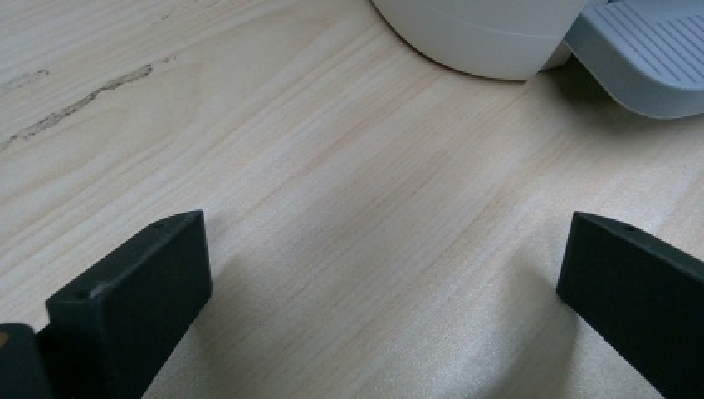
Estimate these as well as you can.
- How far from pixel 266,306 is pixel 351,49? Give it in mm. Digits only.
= 98
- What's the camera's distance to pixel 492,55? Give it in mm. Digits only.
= 116
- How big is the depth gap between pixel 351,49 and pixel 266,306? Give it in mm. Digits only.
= 42
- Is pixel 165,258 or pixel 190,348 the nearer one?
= pixel 165,258
